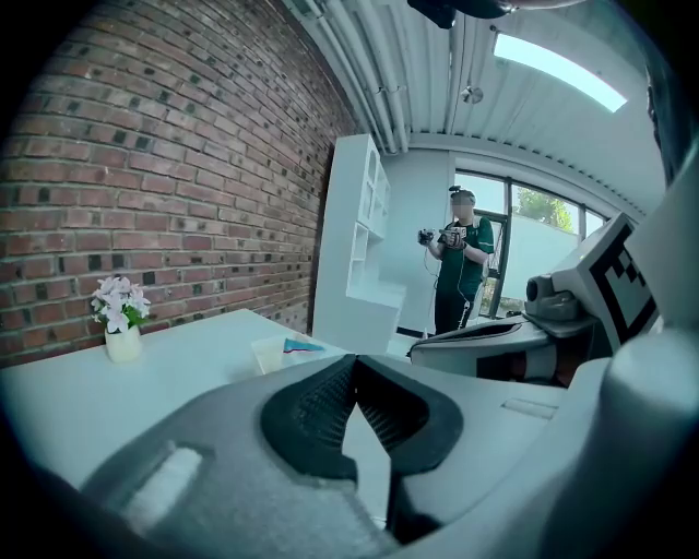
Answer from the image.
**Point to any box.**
277,352

